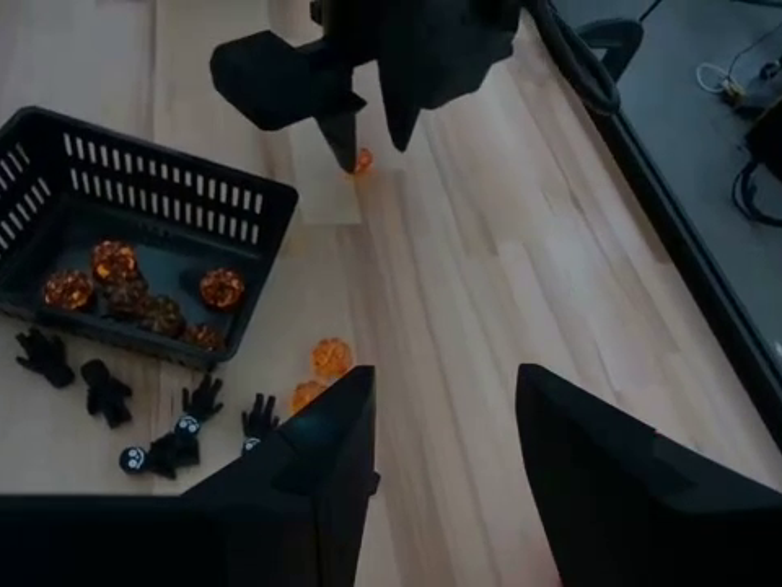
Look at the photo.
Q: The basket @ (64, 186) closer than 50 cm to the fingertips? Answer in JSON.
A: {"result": true}
